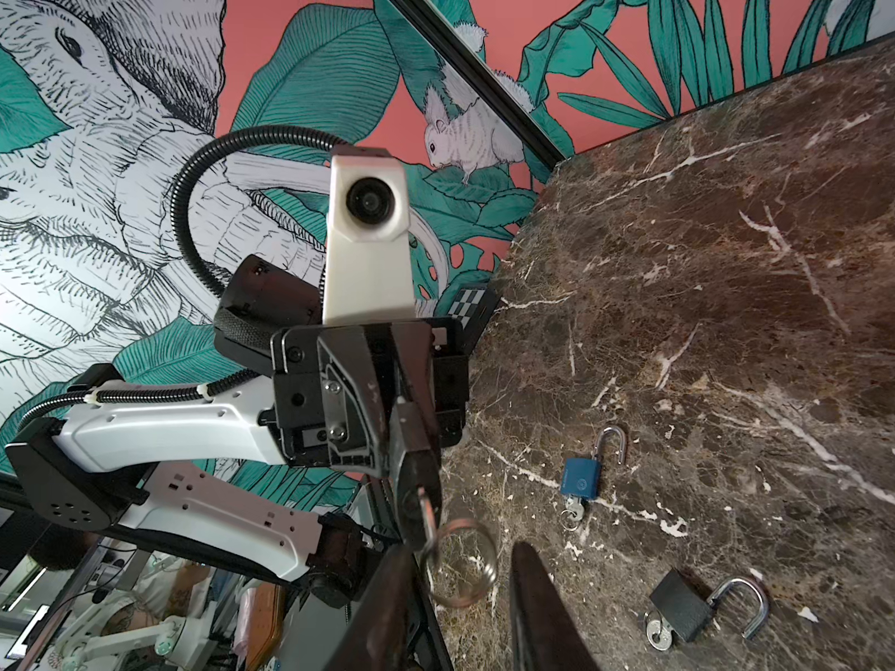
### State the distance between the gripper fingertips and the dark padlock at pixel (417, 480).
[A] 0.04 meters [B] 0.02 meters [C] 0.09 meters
B

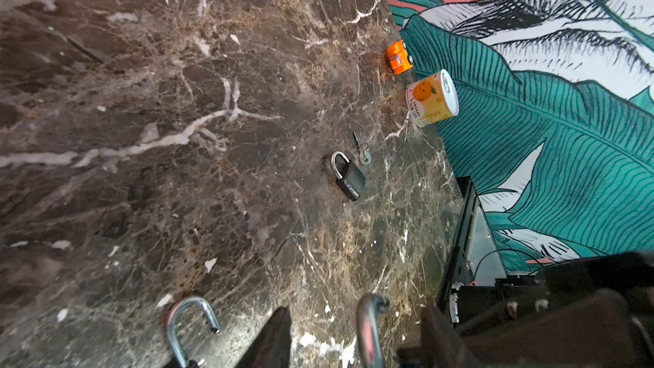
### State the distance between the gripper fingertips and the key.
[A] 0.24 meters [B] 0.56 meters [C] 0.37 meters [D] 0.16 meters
A

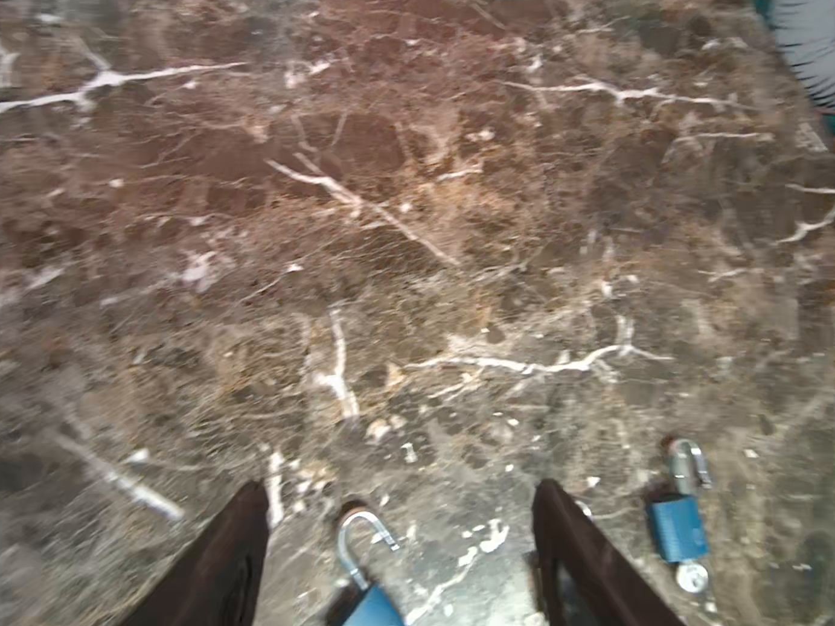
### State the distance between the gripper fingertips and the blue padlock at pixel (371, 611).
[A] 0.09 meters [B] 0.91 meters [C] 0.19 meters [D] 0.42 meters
C

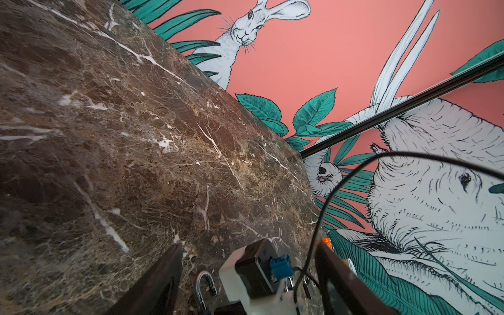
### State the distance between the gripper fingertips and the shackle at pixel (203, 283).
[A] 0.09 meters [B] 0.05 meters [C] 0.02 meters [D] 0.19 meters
D

